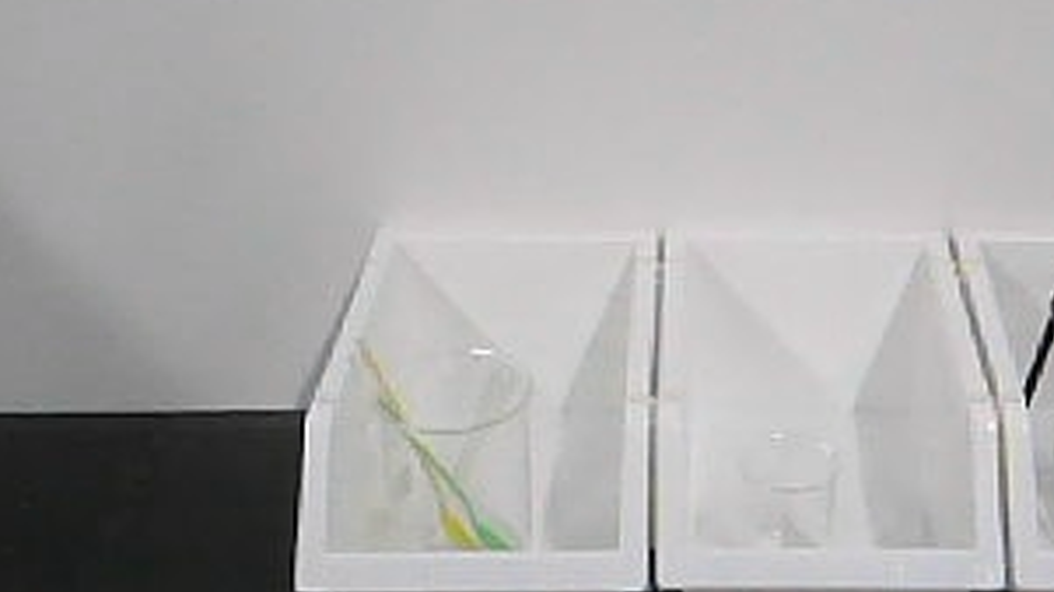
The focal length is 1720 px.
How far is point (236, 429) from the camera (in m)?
0.964
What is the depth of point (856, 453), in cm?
95.1
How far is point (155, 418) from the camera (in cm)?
98.4
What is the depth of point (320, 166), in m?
0.923
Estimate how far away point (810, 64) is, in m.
0.906
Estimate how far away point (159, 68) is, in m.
0.900
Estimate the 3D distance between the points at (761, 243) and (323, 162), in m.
0.240
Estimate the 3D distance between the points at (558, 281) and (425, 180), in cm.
9.1
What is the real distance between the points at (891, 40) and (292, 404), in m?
0.396
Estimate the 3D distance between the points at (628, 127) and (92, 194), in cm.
29.3
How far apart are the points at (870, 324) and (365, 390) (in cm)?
28.5
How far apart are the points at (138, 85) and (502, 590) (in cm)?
34.6
